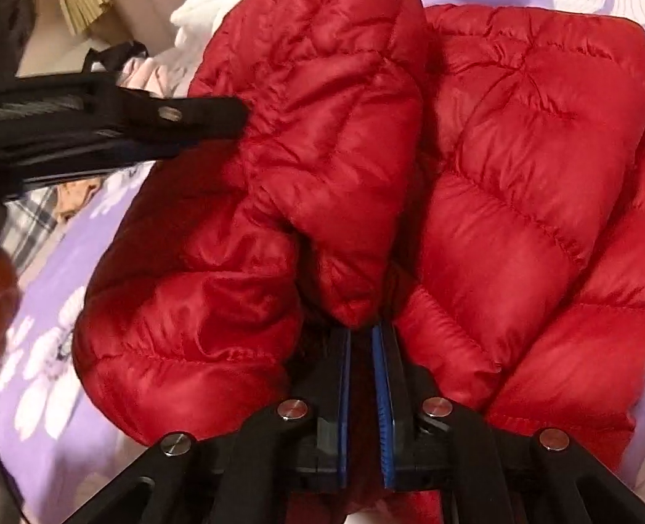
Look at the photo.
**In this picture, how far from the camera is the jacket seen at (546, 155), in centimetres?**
9.4 cm

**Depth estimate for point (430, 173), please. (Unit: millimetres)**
121 mm

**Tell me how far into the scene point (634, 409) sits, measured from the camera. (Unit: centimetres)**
8.1 cm

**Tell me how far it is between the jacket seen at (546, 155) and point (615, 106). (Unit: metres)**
0.033 m

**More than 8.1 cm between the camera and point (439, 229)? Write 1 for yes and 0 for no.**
1

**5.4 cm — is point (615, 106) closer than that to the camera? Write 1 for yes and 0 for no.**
0

